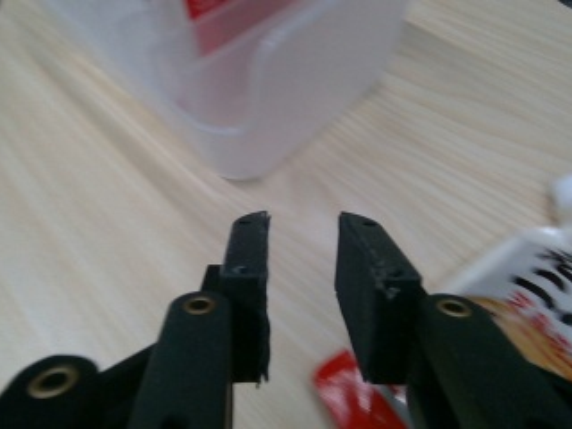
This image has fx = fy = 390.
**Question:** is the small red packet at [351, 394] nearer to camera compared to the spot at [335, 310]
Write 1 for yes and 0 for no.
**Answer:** 1

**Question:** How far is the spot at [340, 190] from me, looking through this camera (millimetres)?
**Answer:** approx. 209 mm

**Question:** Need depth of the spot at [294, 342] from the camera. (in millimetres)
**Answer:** approx. 171 mm

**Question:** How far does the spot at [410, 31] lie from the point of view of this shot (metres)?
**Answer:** approx. 0.273 m

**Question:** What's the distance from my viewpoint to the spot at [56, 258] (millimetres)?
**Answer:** approx. 192 mm

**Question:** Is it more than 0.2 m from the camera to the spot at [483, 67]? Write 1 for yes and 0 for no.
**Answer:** 1

